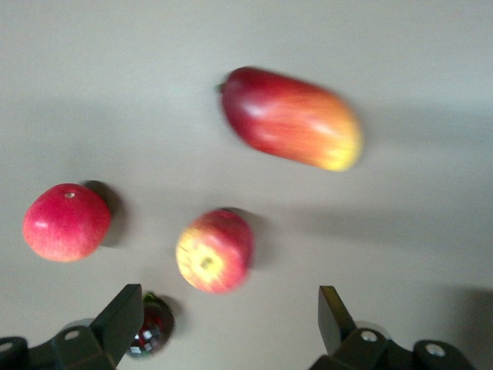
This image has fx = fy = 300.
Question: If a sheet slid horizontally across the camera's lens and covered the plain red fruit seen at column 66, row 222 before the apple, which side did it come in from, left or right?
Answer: left

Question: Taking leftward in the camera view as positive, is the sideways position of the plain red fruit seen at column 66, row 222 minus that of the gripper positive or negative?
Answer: positive

